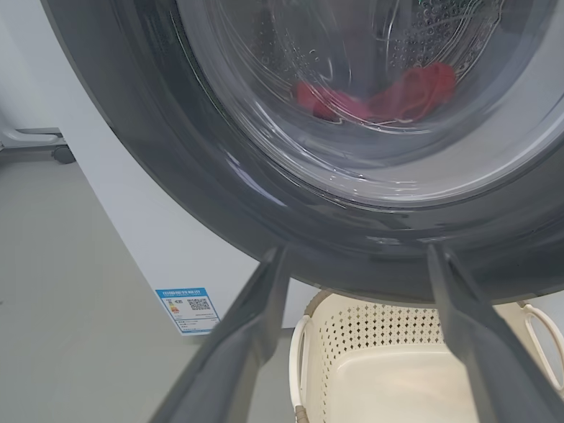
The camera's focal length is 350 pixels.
Report the depth value at the surface at (102, 366). (Unit: mm) Roughly is fine.
about 484 mm
What's the z-distance of the surface at (59, 380) from the camera? (Unit: mm) Roughly is fine.
about 471 mm
How far is the surface at (55, 341) from me, looking through this camera? (Unit: mm) Roughly is fine.
about 507 mm
